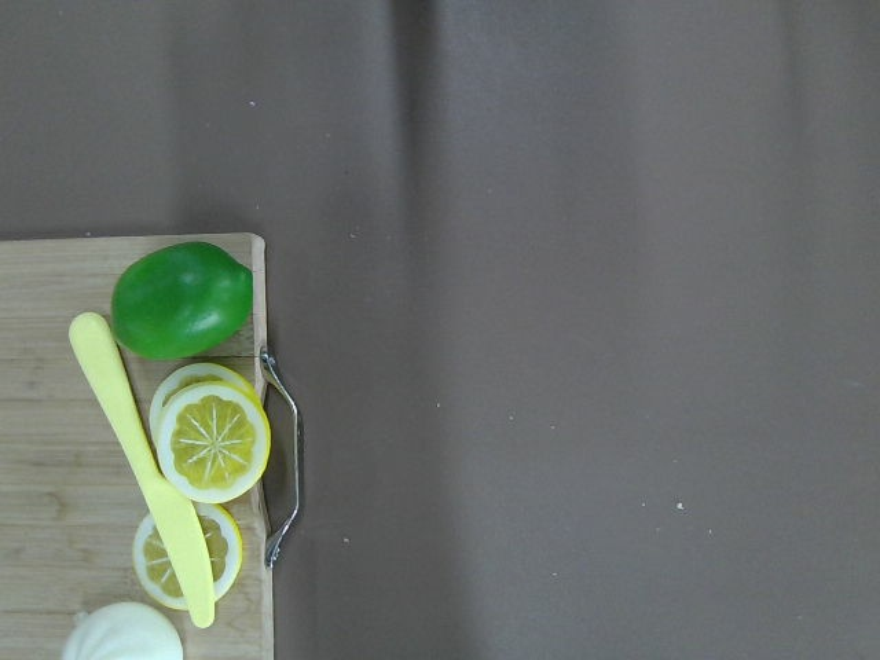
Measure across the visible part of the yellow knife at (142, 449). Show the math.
Physical size ≈ 16.8 cm
Edge pixels: (82, 313), (214, 611)
Size in pixels = √((214 - 82)² + (611 - 313)²) = 326 px
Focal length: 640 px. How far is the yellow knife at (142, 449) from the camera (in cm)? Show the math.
Depth = focal length · physical size / size in pixels = 640 · 16.8 / 326 = 33.0 cm
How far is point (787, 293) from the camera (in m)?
0.324
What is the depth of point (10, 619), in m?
0.340
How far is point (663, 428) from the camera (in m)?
0.329
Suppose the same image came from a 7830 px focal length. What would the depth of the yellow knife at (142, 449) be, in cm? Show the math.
Depth = focal length · physical size / size in pixels = 7830 · 16.8 / 326 = 403.5 cm
